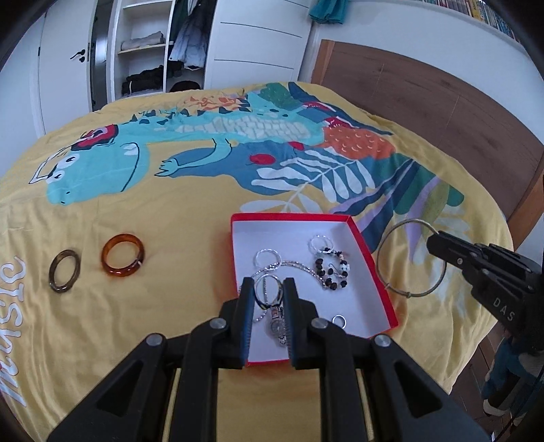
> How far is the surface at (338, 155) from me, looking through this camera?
It's about 56.9 centimetres away.
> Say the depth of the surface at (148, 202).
Roughly 33.1 centimetres from the viewpoint.
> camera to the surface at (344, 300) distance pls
Somewhere near 27.6 centimetres.
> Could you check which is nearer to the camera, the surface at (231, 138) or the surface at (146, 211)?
The surface at (146, 211) is closer to the camera.
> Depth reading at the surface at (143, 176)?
It's about 37.8 centimetres away.
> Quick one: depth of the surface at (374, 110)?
The depth is 88.0 centimetres.
